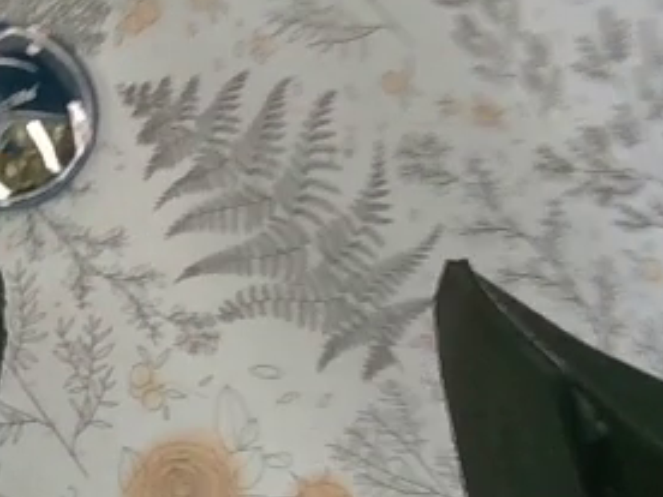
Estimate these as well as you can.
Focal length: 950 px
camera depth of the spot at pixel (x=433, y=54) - 16 in
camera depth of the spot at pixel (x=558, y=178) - 16 in
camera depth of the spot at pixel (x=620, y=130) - 17 in
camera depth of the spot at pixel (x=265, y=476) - 15 in
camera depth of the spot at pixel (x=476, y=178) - 16 in
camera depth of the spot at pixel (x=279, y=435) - 15 in
